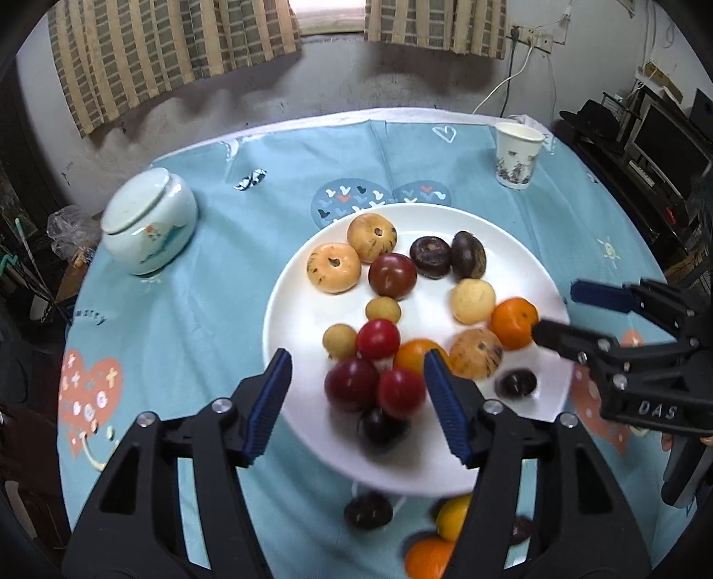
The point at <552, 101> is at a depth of 0.75 metres.
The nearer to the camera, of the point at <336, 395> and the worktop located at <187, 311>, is the point at <336, 395>.
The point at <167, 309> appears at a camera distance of 0.23 metres.
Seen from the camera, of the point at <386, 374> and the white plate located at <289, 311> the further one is the white plate located at <289, 311>.
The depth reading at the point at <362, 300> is 0.24 metres.
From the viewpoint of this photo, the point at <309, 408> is 0.17 metres away.
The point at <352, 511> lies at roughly 0.13 metres from the camera.
